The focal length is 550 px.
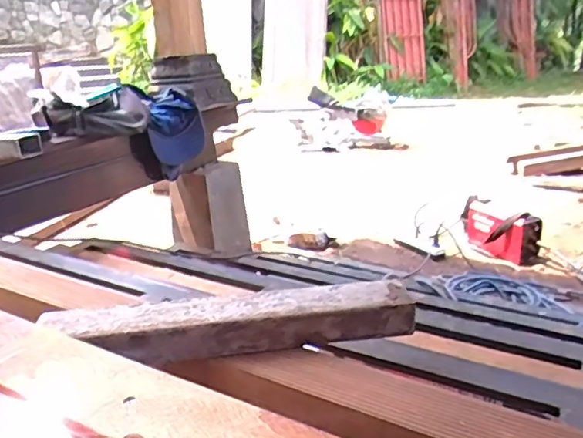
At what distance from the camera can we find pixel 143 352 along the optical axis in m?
0.516

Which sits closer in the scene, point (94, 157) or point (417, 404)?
point (417, 404)

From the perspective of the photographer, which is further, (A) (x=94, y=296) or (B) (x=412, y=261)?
(B) (x=412, y=261)

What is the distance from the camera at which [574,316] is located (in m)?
1.443

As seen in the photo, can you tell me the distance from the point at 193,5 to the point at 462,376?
1261 millimetres

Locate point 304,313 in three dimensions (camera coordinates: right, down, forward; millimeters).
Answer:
(12, 92, 532)

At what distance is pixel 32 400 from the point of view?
37.3 centimetres

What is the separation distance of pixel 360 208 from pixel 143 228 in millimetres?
927

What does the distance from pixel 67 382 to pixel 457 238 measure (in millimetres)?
1758

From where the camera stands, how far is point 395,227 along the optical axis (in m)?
2.118

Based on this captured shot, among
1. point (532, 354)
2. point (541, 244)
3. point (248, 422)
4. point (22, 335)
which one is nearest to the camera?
point (248, 422)

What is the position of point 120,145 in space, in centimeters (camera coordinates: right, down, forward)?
(-45.2, -19.5, 144.4)

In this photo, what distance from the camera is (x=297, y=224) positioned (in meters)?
2.179

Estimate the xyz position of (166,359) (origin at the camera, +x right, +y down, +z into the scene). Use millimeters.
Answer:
(-120, 134, 521)

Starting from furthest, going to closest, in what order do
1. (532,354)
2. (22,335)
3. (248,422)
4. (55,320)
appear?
(532,354) → (55,320) → (22,335) → (248,422)

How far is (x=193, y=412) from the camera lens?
0.337 m

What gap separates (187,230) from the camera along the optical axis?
1627 millimetres

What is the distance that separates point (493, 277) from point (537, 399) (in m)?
1.257

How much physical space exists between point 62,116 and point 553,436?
1.139 metres

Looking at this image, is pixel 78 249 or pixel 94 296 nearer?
pixel 94 296

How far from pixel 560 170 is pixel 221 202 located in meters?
1.637

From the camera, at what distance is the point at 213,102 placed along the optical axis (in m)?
1.516

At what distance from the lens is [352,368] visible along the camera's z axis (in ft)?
1.645
